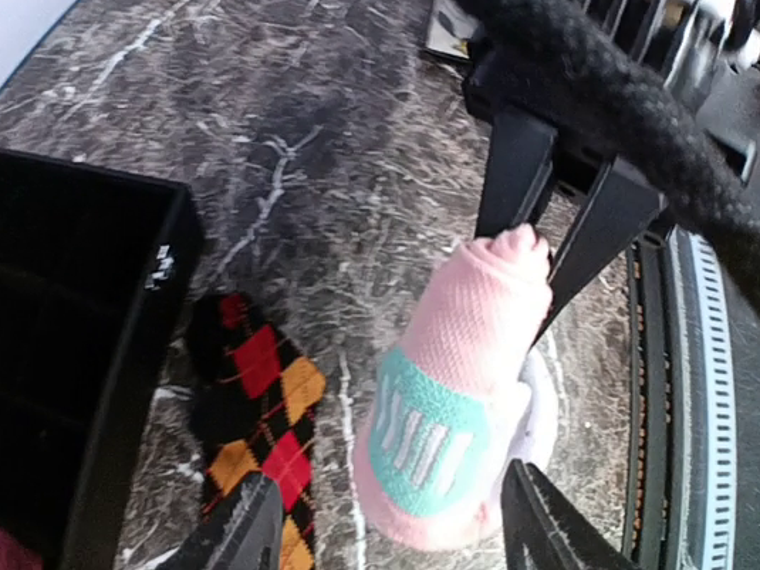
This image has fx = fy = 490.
**Question:** Fingertips: closer than 7cm to the sock at (465, 387)? Return a boolean.
**Answer:** true

